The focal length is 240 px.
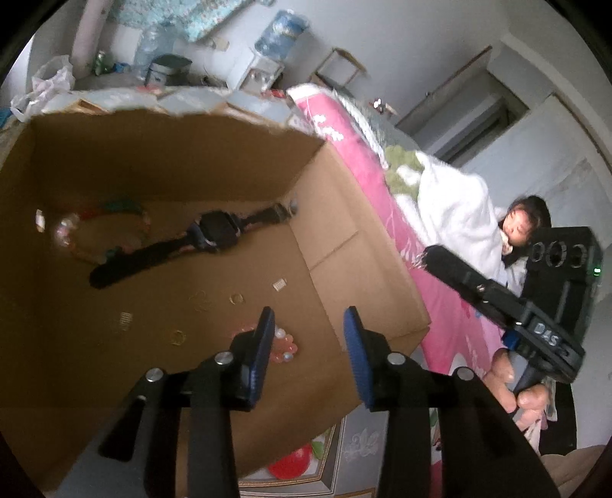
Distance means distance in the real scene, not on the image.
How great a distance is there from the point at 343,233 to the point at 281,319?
109 mm

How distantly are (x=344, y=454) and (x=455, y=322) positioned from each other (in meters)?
0.34

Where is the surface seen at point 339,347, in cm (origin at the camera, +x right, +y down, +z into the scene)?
(3.7, 10.1, 25.4)

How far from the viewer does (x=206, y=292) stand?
7.91 inches

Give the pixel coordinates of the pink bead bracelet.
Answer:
(282, 347)

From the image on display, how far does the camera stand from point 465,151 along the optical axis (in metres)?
2.60

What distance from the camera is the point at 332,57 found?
1423 mm

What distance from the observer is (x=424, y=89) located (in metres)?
1.79

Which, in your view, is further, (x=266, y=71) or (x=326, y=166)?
(x=266, y=71)

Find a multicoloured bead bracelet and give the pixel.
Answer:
(98, 233)

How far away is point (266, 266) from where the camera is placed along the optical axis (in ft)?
0.84

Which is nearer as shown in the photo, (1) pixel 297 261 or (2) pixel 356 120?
(1) pixel 297 261

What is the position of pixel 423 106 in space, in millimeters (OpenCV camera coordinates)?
(1205, -1569, 1848)

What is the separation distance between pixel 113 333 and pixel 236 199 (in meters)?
0.20

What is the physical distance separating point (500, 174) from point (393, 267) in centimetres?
250.5

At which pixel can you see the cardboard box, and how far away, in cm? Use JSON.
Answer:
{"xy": [367, 284], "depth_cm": 22.7}

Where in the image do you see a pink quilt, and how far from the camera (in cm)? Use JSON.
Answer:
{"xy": [386, 214], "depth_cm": 43.8}

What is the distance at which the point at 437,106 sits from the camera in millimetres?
2039

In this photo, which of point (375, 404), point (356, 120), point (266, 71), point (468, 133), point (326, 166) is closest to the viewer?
point (375, 404)

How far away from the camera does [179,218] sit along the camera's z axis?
0.710 feet

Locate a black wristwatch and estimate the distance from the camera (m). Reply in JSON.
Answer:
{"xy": [214, 233], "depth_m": 0.222}

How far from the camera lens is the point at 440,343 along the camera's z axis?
13.54 inches
